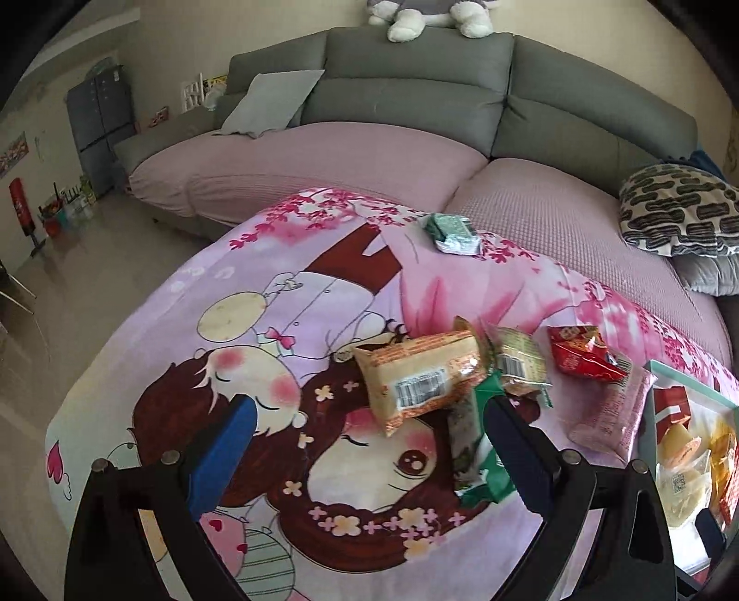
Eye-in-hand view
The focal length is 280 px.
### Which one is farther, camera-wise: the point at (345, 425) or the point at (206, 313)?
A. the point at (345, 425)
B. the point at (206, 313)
B. the point at (206, 313)

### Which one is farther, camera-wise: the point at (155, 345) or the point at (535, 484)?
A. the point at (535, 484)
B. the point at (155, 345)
B. the point at (155, 345)

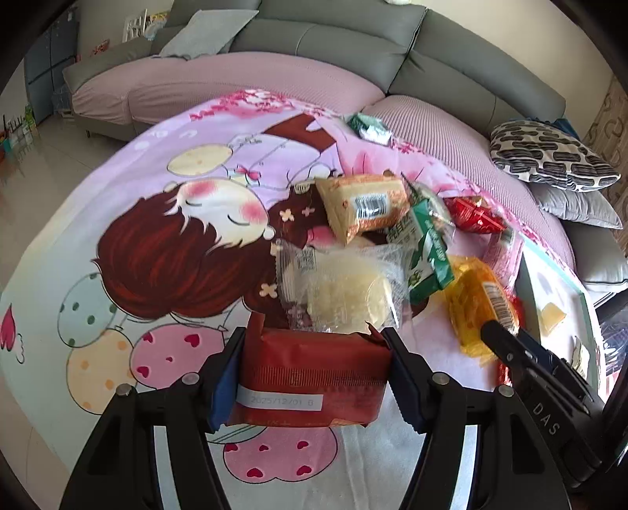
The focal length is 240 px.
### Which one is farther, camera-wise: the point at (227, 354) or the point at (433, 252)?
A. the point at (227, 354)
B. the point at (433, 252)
B. the point at (433, 252)

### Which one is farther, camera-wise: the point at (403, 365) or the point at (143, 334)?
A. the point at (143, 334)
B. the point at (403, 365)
A. the point at (143, 334)

